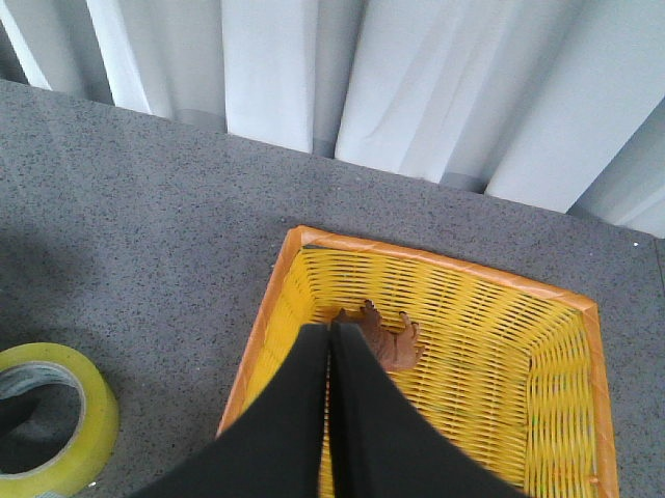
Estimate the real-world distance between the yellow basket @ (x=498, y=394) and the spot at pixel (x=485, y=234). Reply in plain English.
The Euclidean distance from the yellow basket @ (x=498, y=394) to the spot at pixel (x=485, y=234) measures 17.9 cm.
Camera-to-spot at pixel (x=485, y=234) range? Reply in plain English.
Measured from the camera, the spot at pixel (x=485, y=234) is 56.5 cm away.
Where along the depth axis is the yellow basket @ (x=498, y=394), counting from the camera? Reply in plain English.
The yellow basket @ (x=498, y=394) sits 45.9 cm from the camera.
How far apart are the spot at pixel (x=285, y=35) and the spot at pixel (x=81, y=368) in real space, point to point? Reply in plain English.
The spot at pixel (x=81, y=368) lies at a distance from the spot at pixel (x=285, y=35) of about 32.8 cm.
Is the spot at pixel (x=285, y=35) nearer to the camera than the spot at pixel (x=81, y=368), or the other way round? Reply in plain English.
When the spot at pixel (x=81, y=368) and the spot at pixel (x=285, y=35) are compared by distance to the camera, the closer is the spot at pixel (x=81, y=368).
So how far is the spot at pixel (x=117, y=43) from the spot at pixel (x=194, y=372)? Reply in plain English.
The distance from the spot at pixel (x=117, y=43) to the spot at pixel (x=194, y=372) is 33.2 cm.
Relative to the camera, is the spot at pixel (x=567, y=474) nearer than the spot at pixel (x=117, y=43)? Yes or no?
Yes.
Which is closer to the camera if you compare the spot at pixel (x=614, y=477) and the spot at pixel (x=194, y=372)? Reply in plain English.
In this photo, of the spot at pixel (x=614, y=477) and the spot at pixel (x=194, y=372), the one closer to the camera is the spot at pixel (x=614, y=477).
